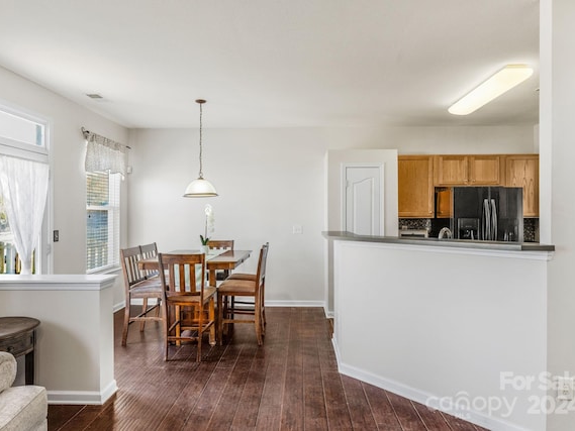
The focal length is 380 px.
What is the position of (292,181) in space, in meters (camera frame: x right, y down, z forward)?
(0.07, -0.48, 5.34)

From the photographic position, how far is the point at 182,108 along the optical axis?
438cm

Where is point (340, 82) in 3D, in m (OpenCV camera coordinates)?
(0.48, -1.23, 3.51)

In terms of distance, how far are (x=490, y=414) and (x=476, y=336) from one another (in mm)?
452

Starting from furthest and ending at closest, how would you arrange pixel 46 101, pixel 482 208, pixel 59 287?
1. pixel 482 208
2. pixel 46 101
3. pixel 59 287

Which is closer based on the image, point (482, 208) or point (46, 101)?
point (46, 101)

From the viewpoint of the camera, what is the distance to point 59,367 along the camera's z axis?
2.53 m

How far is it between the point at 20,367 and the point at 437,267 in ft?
9.30

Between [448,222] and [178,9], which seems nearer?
[178,9]

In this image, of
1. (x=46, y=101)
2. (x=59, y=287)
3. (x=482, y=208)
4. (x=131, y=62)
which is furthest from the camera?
(x=482, y=208)

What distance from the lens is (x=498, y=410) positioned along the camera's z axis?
224 centimetres

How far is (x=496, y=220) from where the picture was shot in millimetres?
4529

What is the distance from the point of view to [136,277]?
4.23m

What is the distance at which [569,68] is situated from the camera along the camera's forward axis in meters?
2.03

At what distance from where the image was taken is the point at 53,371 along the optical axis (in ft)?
8.32

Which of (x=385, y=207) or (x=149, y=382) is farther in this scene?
(x=385, y=207)

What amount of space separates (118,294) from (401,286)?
3943mm

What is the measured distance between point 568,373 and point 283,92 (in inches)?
123

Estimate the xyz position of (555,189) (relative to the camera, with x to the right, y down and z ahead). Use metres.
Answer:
(1.41, -0.14, 2.03)

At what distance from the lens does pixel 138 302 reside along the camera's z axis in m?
5.51

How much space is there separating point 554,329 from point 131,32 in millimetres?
3099

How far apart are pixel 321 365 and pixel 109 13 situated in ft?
9.85

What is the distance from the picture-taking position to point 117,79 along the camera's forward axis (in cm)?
340
